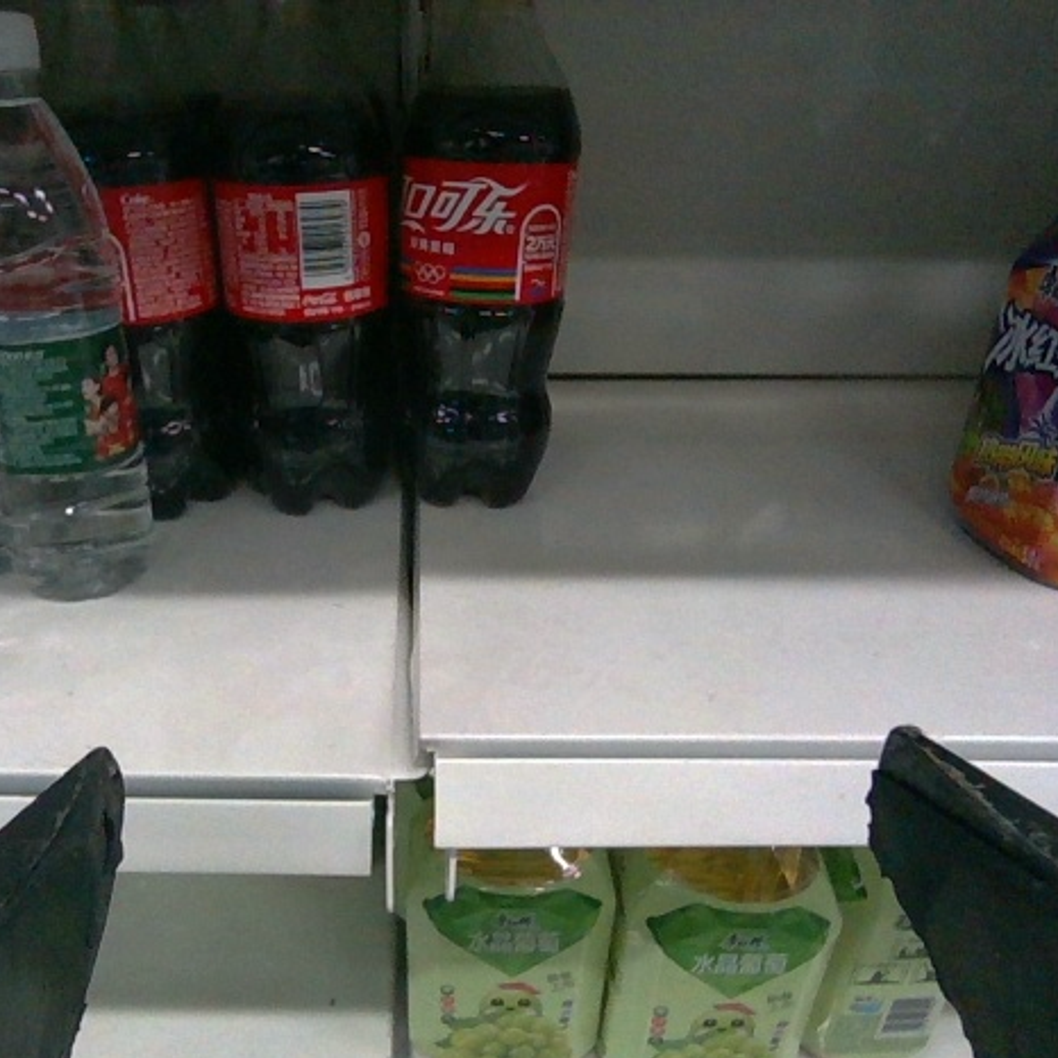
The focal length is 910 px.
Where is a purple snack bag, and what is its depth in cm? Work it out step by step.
Location: (1050, 409)
Edges: (1033, 244), (1033, 580)
Size in pixels = 580 - 244 = 336 px
Real size ≈ 14.2 cm
Distance = focal length × real size / size in pixels = 910 × 14.2 / 336 = 38.5 cm
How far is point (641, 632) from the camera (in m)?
0.36
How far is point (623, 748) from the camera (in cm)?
31.0
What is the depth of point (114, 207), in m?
0.38
